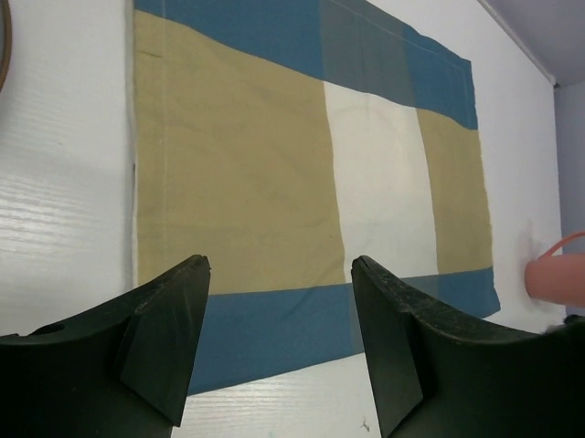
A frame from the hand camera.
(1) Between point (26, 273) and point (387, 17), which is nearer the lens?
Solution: Pretty sure it's point (26, 273).
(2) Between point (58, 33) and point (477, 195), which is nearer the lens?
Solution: Pretty sure it's point (58, 33).
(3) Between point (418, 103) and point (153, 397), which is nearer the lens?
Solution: Pretty sure it's point (153, 397).
